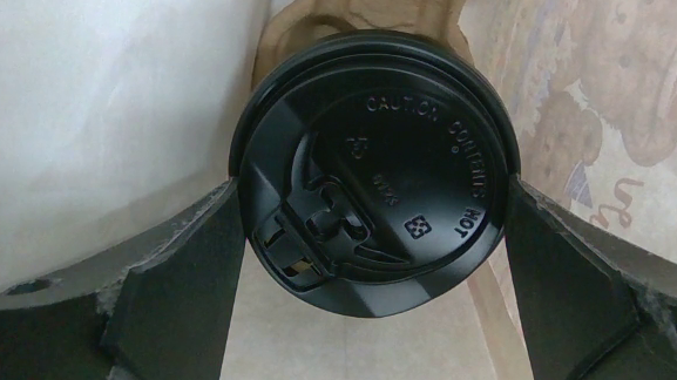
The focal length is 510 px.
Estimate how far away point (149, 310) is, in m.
0.08
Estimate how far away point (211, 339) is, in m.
0.11
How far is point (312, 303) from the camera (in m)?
0.15
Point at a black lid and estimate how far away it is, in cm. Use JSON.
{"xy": [374, 163], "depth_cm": 14.1}
